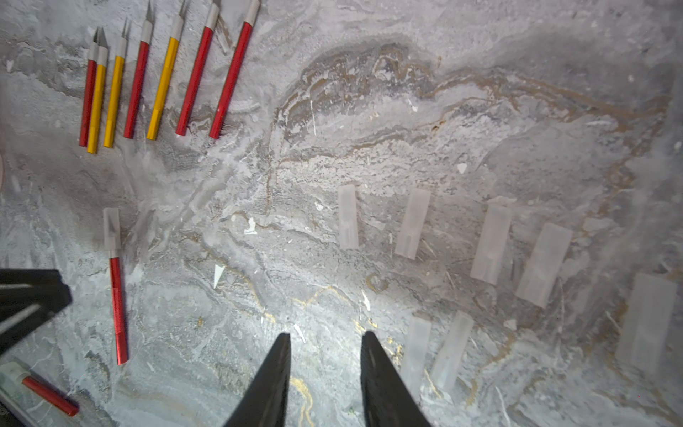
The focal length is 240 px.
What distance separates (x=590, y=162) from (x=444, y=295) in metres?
0.103

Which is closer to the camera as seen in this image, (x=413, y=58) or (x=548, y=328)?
(x=548, y=328)

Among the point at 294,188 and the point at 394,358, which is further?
the point at 294,188

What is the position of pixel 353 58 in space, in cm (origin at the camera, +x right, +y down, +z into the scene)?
(1.9, -10.6, 17.8)

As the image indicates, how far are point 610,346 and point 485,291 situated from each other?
0.189 feet

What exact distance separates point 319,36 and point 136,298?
0.283 metres

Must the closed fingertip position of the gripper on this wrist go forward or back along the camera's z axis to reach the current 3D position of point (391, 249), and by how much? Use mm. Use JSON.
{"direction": "forward", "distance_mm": 65}

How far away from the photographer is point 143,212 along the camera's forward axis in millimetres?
243

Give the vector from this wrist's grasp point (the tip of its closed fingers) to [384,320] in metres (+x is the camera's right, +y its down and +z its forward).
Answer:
(0.037, 0.017, 0.063)

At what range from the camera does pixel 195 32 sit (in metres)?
0.236

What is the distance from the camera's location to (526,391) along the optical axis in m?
0.131

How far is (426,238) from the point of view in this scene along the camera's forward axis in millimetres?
153

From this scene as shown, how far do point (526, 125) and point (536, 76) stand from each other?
2.7 centimetres

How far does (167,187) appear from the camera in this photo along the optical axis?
23.4 centimetres

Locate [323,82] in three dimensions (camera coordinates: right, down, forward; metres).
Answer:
(-0.003, -0.092, 0.185)

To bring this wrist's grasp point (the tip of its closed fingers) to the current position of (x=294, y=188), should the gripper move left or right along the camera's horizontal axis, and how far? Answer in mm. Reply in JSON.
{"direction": "left", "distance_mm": 27}

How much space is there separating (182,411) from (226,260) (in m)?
0.131

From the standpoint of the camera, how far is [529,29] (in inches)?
5.57

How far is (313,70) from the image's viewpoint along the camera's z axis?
0.188m

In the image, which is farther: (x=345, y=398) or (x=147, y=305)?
(x=147, y=305)

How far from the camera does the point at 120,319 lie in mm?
236

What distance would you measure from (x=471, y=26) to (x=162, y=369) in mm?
354

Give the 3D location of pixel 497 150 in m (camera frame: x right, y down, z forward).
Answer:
(0.102, -0.034, 0.143)

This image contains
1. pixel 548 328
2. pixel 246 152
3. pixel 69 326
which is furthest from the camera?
pixel 69 326

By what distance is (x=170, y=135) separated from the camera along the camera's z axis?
0.780ft

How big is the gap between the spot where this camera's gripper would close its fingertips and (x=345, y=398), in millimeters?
98

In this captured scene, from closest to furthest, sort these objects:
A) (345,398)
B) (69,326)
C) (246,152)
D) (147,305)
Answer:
(345,398) → (246,152) → (147,305) → (69,326)
